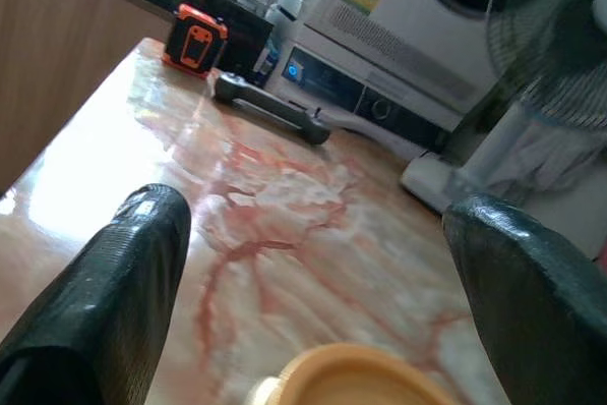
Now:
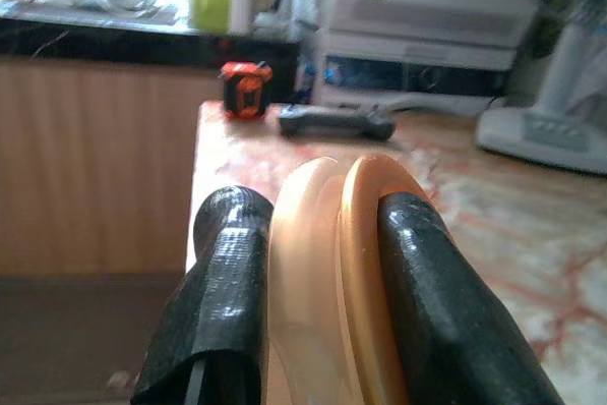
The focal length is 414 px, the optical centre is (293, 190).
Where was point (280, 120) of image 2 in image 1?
[216, 82]
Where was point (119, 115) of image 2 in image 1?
[54, 19]
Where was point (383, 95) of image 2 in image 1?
[334, 108]
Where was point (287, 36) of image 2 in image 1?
[263, 15]
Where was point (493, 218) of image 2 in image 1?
[386, 251]
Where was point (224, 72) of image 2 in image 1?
[178, 12]
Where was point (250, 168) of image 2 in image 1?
[161, 112]
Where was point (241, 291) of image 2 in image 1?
on the gripper
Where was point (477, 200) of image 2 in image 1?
[378, 230]
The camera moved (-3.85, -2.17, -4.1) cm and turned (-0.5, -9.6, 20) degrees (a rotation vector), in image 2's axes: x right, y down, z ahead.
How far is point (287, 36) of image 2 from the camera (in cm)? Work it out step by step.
Match in image 1: (263, 15)
Lens distortion: small
Without the rotation = (263, 15) rotated by (0.5, 9.6, -20) degrees = (273, 21)
Parallax in y = 21 - 36 = -15 px
Pixels from centre = 21 - 190 = -169 px
Depth = (focal length * move down - pixels from centre * move ahead) / parallax = (414 * (-2.17) - (-169) * (-4.1)) / (-15) = (-898.38 - 692.9) / (-15) = -1591.28 / (-15) = 106.1 cm
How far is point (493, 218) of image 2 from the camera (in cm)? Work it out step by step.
Match in image 1: (386, 251)
Lens distortion: small
Without the rotation = (386, 251) rotated by (0.5, 9.6, -20) degrees = (477, 201)
Parallax in y = 201 - 218 = -17 px
Pixels from centre = 201 - 190 = 11 px
Depth = (focal length * move down - pixels from centre * move ahead) / parallax = (414 * (-2.17) - 11 * (-4.1)) / (-17) = (-898.38 - (-45.1)) / (-17) = -853.28 / (-17) = 50.2 cm
